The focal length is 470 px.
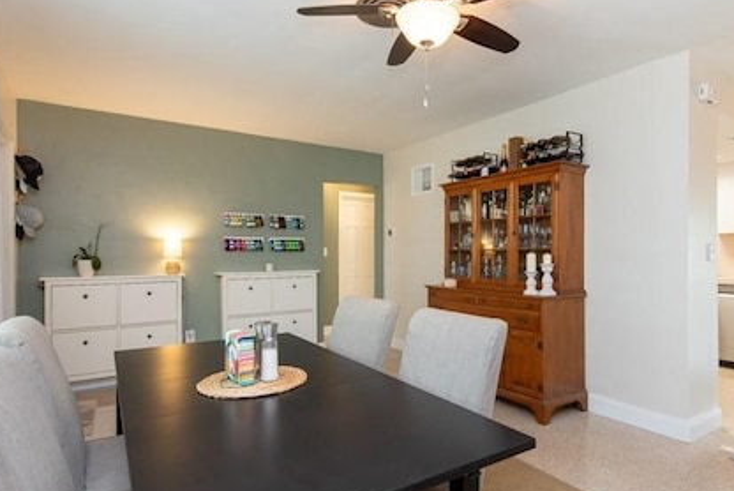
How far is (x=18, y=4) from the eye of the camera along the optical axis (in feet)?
8.47

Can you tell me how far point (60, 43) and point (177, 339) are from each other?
2437mm

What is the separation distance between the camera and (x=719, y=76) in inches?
117

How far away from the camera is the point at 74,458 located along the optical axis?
1592 mm

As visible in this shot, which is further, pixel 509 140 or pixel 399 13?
pixel 509 140

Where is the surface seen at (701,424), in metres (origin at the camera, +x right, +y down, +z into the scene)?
(2.15, 1.15, 2.76)

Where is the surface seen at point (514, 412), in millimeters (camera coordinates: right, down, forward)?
(1113, 1249, 3368)

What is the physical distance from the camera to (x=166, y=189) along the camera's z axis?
15.4ft

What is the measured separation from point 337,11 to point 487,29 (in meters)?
0.68

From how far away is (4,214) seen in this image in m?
3.22

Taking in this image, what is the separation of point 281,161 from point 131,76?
1881mm

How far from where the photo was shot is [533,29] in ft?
8.35

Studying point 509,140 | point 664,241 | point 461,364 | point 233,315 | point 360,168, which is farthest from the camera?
point 360,168

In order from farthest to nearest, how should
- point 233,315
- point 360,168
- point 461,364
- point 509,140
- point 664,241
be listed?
1. point 360,168
2. point 233,315
3. point 509,140
4. point 664,241
5. point 461,364

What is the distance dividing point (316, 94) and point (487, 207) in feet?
5.52

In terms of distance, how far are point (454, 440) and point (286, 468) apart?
43cm

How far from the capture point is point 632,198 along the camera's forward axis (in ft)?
9.99

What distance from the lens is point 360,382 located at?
173 centimetres

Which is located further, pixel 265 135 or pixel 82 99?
pixel 265 135

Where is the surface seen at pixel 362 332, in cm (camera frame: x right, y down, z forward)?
(-1, 42, 226)

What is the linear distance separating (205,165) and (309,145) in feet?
3.80

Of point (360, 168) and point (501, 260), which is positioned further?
point (360, 168)

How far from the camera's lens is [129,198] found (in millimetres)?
4558
